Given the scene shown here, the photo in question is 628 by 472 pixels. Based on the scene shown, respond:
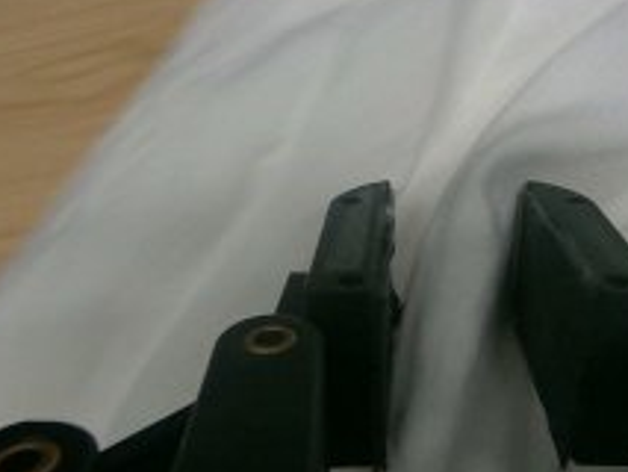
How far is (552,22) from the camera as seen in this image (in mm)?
130

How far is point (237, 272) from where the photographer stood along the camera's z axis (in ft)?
0.367

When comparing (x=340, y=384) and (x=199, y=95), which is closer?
(x=340, y=384)

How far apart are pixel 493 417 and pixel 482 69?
0.236 ft

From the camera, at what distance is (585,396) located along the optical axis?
0.236ft

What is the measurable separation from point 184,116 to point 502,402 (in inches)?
3.56

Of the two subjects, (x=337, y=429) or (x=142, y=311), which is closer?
(x=337, y=429)

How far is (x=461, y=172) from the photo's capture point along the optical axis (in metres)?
0.110

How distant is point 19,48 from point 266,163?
9.1 centimetres

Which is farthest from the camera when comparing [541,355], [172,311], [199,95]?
[199,95]

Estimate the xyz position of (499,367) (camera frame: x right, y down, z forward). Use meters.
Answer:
(0.027, 0.019, 0.091)

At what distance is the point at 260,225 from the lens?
0.385 feet

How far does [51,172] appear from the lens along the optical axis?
15.2 cm

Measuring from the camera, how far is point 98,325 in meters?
0.113

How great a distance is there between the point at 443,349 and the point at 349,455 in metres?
0.022

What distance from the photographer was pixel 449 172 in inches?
4.42

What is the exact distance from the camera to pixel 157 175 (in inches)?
5.20

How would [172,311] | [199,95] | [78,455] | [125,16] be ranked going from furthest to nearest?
[125,16], [199,95], [172,311], [78,455]

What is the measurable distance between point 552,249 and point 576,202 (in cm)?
1.3

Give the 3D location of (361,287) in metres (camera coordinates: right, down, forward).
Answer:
(0.006, 0.006, 0.076)

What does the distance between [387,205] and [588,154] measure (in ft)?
0.121

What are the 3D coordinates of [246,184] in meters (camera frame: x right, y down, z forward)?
(-0.012, -0.010, 0.124)

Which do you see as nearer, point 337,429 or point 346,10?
point 337,429
